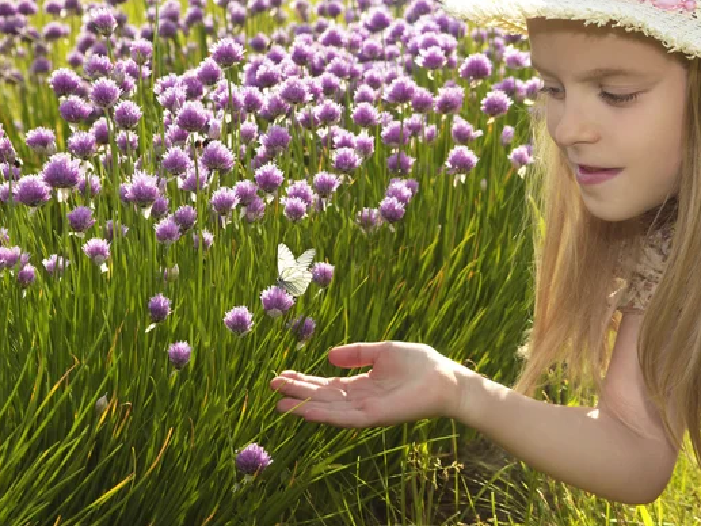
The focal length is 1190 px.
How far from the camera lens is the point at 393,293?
3.00m

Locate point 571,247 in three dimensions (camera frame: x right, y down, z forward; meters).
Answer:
(0.51, -0.04, 2.78)

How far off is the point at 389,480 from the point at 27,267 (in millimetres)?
1111

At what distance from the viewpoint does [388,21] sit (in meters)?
4.61

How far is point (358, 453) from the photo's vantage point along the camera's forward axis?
2898 mm

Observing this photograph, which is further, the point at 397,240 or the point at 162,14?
the point at 162,14

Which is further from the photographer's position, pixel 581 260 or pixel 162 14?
pixel 162 14

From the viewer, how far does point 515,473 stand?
134 inches

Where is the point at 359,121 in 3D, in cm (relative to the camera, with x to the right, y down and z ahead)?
(3, -39, 331)

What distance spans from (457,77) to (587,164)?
2374 mm

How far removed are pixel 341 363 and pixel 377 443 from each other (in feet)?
1.69

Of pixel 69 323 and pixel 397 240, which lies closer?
pixel 69 323

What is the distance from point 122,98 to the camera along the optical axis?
349 centimetres

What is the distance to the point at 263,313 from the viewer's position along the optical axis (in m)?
2.63

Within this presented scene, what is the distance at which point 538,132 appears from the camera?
10.2ft

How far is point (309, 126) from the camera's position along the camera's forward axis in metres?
3.46

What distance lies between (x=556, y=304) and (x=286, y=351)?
0.68 meters

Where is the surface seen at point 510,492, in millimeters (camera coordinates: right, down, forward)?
(438, 629, 3268)

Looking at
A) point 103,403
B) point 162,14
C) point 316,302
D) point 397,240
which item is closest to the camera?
point 103,403

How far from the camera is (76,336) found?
2395 mm

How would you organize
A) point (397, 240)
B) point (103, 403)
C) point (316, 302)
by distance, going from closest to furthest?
point (103, 403) → point (316, 302) → point (397, 240)

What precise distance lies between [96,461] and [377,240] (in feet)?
3.79

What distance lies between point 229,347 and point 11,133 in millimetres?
2792
